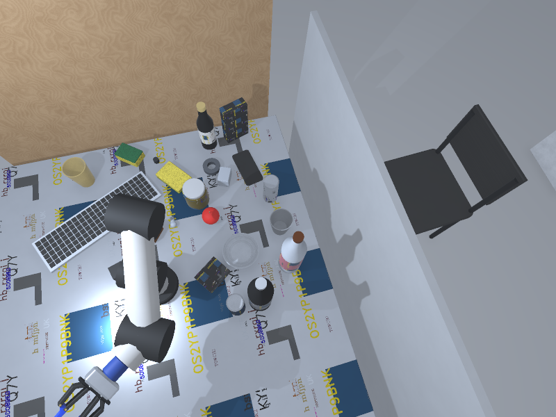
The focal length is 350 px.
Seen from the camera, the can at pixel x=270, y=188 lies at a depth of 1174 mm.
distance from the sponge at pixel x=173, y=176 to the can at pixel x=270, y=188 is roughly 381 mm
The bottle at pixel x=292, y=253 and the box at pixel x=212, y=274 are 313 mm apart.
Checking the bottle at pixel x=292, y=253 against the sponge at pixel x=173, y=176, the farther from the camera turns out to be the sponge.
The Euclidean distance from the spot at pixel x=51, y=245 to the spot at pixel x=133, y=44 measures 725 mm.
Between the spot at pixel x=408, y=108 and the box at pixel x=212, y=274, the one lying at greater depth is the spot at pixel x=408, y=108.
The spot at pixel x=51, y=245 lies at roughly 1174 mm from the camera.
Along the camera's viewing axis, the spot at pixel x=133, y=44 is 1135 mm out.
